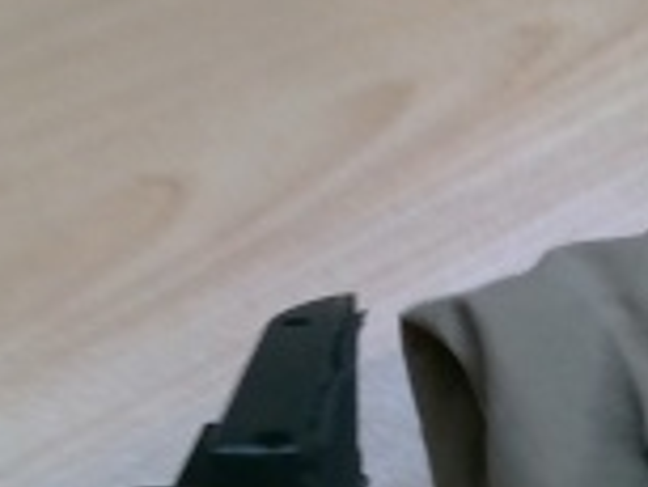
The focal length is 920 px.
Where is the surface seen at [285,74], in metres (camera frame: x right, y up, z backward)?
(-0.007, 0.034, -0.194)

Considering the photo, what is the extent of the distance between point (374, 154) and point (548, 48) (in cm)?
4.8

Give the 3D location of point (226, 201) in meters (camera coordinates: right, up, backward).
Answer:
(-0.018, 0.008, -0.175)

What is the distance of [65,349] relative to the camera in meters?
0.16

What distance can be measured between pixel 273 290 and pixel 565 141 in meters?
0.07

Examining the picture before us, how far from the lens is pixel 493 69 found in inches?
7.63

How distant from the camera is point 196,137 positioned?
0.18 meters

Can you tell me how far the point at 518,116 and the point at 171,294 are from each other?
7.8 centimetres

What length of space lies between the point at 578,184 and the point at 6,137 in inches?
4.34

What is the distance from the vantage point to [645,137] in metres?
0.18

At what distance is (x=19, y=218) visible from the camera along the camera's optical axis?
6.85 inches

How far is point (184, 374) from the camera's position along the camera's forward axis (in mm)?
155

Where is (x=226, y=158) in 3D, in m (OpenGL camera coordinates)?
(-0.018, 0.016, -0.181)

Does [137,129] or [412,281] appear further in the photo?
[137,129]

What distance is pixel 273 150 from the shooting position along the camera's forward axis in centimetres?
18.2

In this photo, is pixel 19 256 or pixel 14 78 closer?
pixel 19 256

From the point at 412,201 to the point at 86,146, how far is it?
63mm

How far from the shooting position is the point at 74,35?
20.1 cm

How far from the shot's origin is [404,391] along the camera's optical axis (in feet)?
0.50

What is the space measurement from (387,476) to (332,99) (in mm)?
81
